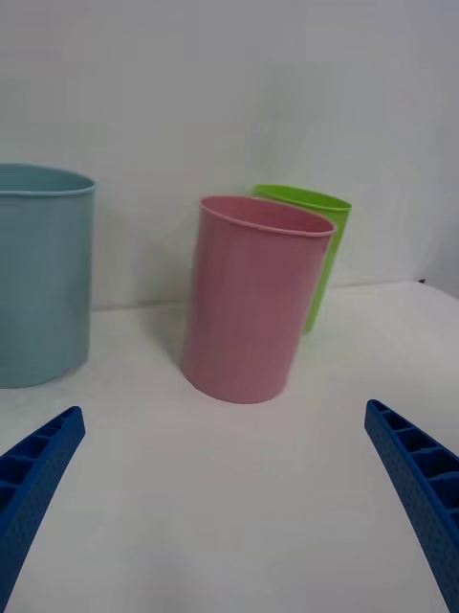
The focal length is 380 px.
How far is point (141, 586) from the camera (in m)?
0.256
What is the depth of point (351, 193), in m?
0.760
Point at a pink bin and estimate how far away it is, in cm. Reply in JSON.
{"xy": [254, 300], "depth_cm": 39.7}
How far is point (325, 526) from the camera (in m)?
0.319
